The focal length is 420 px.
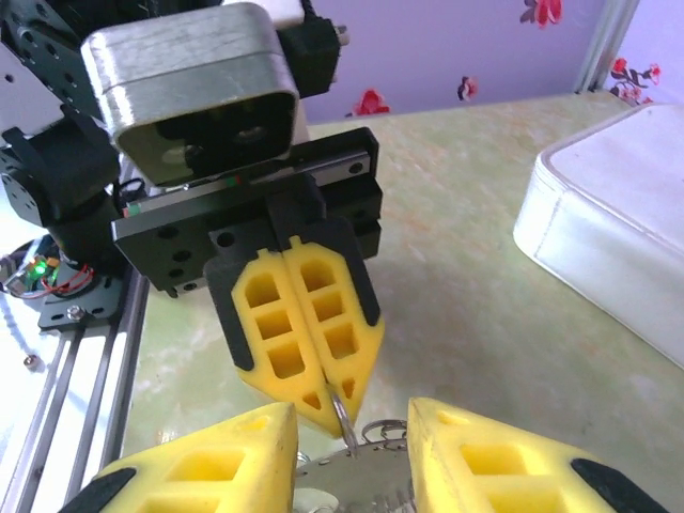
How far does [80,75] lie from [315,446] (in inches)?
10.49

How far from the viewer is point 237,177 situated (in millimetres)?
155

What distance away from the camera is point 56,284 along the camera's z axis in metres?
0.397

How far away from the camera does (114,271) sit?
410 millimetres

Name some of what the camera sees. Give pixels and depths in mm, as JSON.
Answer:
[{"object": "white box", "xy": [620, 235], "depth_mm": 327}]

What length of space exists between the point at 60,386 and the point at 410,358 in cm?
28.8

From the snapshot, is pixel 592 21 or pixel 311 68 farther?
pixel 592 21

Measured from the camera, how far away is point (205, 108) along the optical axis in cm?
9.0

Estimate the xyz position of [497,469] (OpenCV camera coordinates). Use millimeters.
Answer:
(27, 37, 73)

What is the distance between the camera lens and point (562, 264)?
38.8 centimetres

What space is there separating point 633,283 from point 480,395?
155mm

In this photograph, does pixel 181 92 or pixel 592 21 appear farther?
pixel 592 21

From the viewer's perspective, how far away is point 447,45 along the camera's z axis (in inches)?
26.68

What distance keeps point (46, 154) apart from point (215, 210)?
272 millimetres

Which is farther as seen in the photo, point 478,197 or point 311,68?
point 478,197

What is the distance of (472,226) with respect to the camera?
460mm

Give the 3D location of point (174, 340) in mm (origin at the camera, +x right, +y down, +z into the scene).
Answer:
(-149, 73, 363)

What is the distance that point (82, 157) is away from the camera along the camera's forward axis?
345mm
